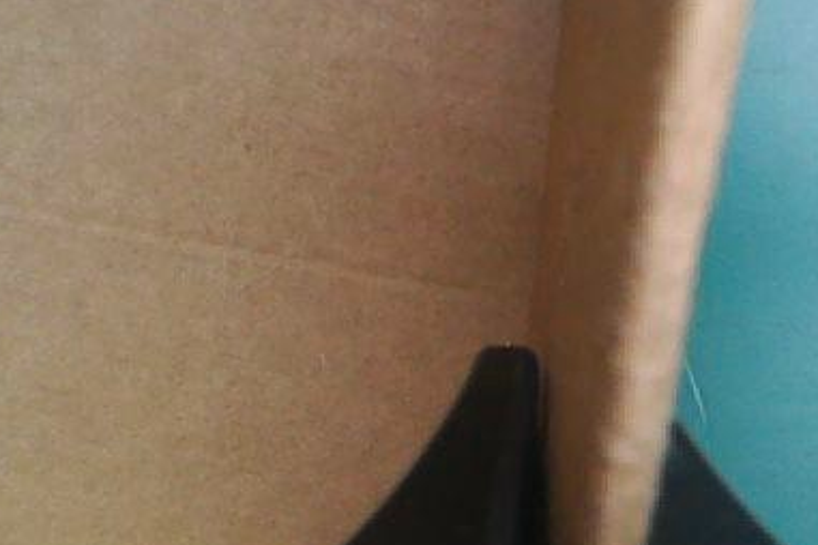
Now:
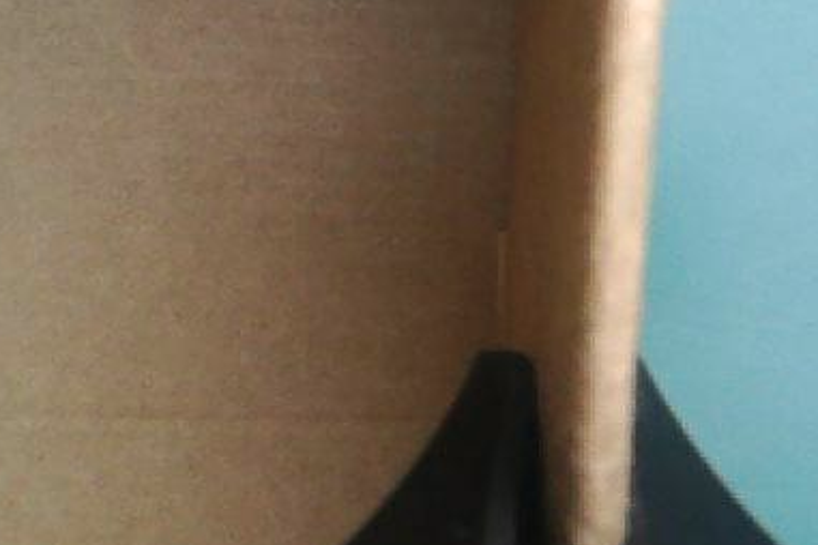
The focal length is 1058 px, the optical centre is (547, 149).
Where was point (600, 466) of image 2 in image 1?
moved
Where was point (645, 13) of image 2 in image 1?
moved
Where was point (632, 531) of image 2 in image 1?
on the gripper
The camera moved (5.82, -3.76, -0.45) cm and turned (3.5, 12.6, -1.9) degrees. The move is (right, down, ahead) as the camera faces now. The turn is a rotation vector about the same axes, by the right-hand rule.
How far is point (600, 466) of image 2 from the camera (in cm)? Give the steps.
Match in image 1: it moved, so can't triangulate
Depth ≈ 8.6 cm
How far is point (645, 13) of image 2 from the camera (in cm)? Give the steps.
Match in image 1: it moved, so can't triangulate
Depth ≈ 8.1 cm
